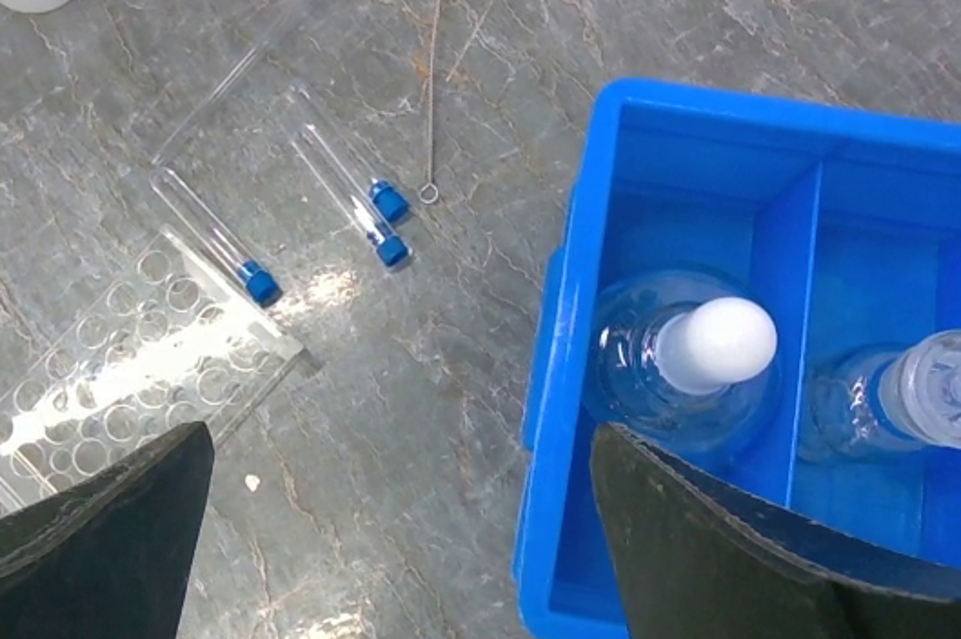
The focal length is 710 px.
1. How far ahead of your fingertips is the bottle seen at x=887, y=402, counting only the way the gripper faces in mm? Roughly is fine. Leave out the unit.
56
2. Determine whether the bottle seen at x=887, y=402 is positioned to the right of the gripper in the frame. Write 1 for yes and 0 for no.
1
3. is the blue bin seen at x=851, y=218 more right than the gripper fingers
Write 1 for yes and 0 for no.
1
4. i need the depth for the blue bin seen at x=851, y=218
[mm] Roughly is fine. Leave out the unit.
308
